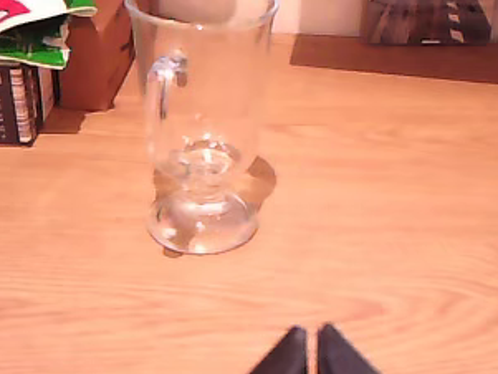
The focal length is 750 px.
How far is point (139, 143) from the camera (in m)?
0.428
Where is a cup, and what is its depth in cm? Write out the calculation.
Position in the image: (201, 110)
Endpoints: (145, 119), (264, 107)
Size in pixels = sqrt((264 - 145)^2 + (119 - 107)^2) = 120 px
Actual size: about 5.0 cm
Distance from the camera = focal length * actual size / size in pixels = 750 * 5.0 / 120 = 31.2 cm
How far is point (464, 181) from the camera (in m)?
0.417
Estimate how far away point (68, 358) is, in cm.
28.5
